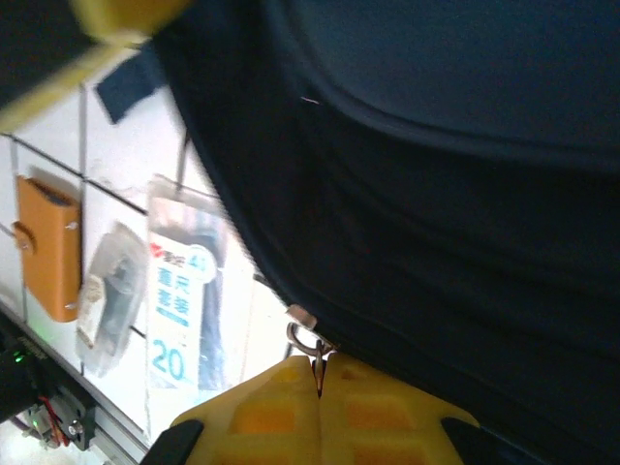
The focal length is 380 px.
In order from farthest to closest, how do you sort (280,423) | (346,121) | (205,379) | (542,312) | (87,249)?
1. (87,249)
2. (205,379)
3. (346,121)
4. (542,312)
5. (280,423)

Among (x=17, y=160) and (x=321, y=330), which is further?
(x=17, y=160)

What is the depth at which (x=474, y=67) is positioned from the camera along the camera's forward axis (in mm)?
122

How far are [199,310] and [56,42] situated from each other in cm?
18.5

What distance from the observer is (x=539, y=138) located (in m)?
0.118

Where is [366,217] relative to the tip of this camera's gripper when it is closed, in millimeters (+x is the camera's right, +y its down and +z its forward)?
(19, -41, 47)

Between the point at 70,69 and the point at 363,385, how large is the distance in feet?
0.278

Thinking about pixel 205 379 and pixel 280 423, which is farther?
pixel 205 379

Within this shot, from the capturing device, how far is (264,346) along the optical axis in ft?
0.740

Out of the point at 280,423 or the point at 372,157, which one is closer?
the point at 280,423

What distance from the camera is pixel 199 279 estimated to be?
23.0 cm

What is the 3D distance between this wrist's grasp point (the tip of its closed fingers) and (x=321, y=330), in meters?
0.011

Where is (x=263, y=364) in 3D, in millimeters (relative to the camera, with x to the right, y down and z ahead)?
(-27, 77, 229)

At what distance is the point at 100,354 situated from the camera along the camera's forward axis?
301 mm

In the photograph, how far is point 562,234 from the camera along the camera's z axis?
0.395 ft

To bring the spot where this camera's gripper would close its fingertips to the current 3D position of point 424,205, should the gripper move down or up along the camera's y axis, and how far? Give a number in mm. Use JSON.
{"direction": "up", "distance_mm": 45}

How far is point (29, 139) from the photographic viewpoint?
308mm

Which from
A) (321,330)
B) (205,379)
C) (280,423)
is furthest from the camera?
(205,379)

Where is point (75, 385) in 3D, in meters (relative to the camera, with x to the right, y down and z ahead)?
(-0.227, 0.144, 0.366)

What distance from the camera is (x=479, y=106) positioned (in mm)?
123

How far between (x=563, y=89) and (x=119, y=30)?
119 millimetres

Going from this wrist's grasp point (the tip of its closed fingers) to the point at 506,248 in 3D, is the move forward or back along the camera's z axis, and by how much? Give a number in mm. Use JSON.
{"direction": "forward", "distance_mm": 32}

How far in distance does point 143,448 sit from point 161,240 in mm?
209

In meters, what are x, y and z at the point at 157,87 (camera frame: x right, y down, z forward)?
(-0.087, -0.085, 0.218)

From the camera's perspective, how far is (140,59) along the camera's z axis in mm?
216

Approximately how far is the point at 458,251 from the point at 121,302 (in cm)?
24.0

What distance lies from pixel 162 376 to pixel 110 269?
0.085 metres
